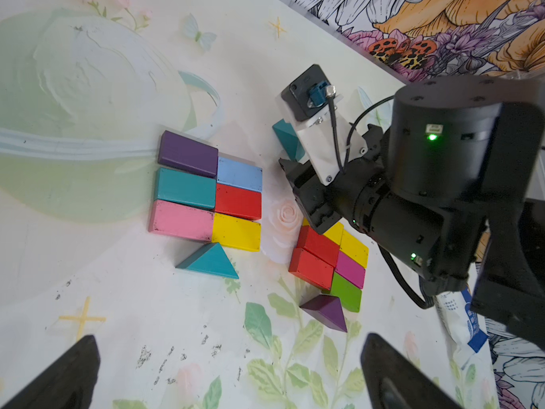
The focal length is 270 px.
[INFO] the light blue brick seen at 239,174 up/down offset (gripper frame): 1 in down
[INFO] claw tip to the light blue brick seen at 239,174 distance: 9 in
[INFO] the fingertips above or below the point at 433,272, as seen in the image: below
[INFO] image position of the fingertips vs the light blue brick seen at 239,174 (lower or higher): lower
